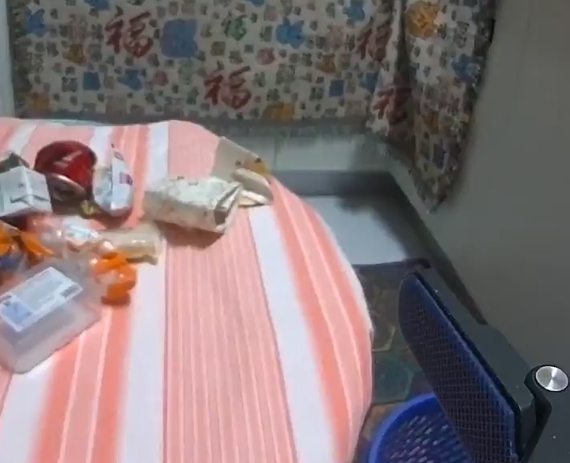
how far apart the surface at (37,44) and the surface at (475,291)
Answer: ~1138 mm
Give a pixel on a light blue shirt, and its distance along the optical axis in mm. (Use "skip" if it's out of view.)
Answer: skip
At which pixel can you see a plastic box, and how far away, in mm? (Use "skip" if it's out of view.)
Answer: (41,313), 320 mm
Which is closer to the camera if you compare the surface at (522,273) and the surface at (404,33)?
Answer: the surface at (522,273)
